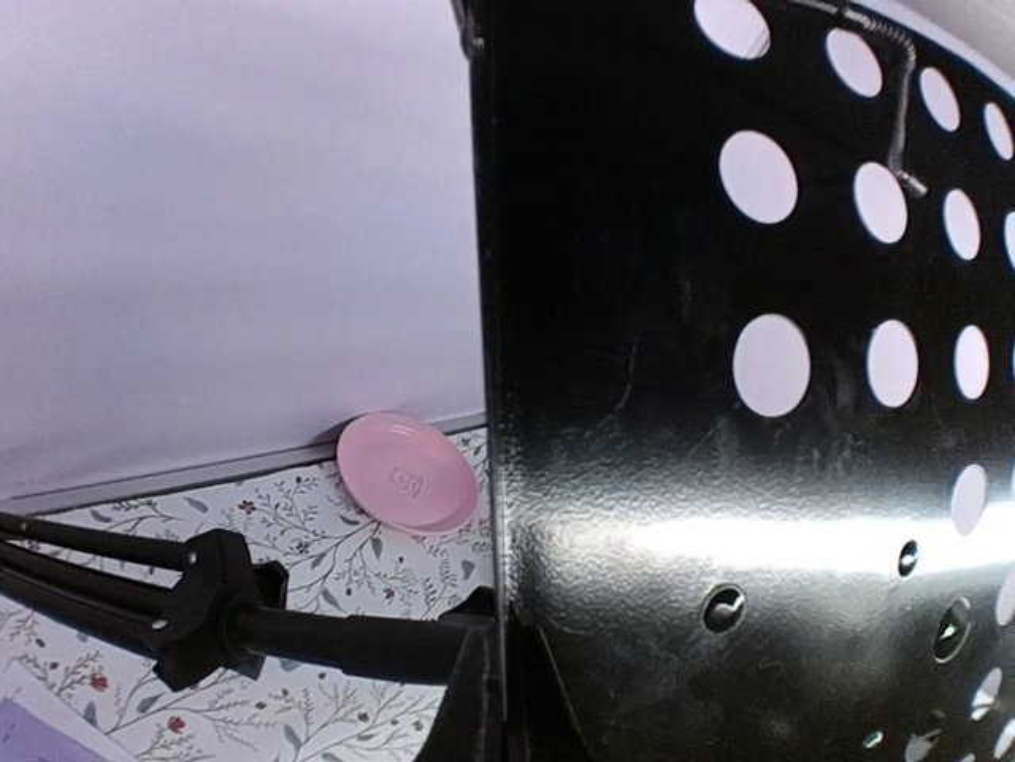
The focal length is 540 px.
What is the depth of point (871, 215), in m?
0.117
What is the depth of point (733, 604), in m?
0.110
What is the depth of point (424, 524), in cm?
65.2
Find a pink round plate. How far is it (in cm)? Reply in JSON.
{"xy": [406, 475], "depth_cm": 70.3}
